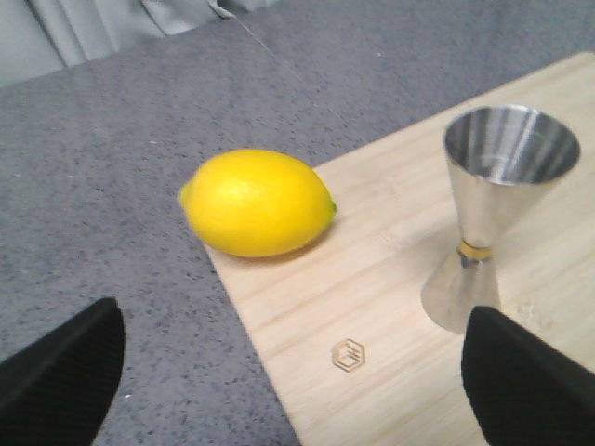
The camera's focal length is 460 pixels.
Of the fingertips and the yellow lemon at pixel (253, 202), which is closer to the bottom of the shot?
the fingertips
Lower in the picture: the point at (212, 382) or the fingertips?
the point at (212, 382)
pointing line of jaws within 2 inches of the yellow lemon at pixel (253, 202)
yes
